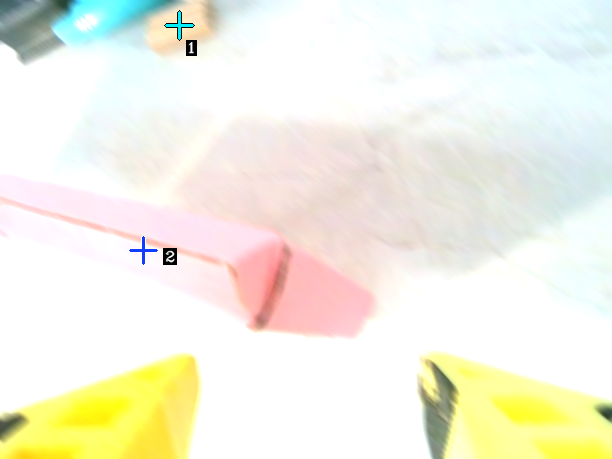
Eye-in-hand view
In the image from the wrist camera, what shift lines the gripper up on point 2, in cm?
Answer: The in-plane displacement between the gripper axis and point 2 amounts to 4.9 cm left and 1.7 cm up.
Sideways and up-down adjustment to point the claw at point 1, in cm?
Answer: Aligning the claw with point 1 in the gripper's own frame takes 10.5 cm left and 8.9 cm up.
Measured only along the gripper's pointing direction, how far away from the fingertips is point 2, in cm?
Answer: Counting only the direction the gripper points, point 2 is ahead of the jaw tips by 3.1 cm.
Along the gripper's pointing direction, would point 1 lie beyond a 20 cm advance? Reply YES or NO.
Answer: YES.
